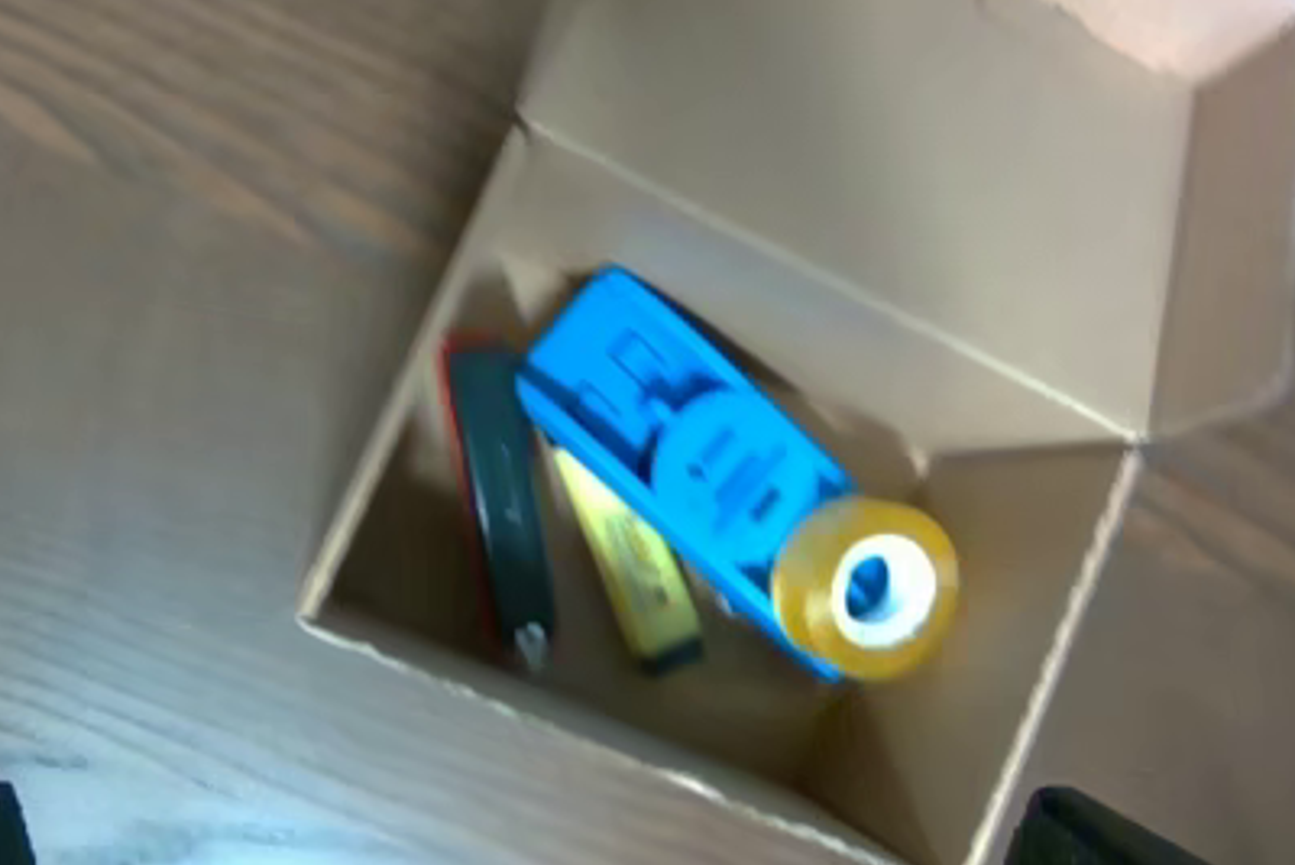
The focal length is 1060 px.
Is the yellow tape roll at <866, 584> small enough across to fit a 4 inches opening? Yes.
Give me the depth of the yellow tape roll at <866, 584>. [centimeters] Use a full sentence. From where the picture was taken, the yellow tape roll at <866, 584> is about 31.7 centimeters away.
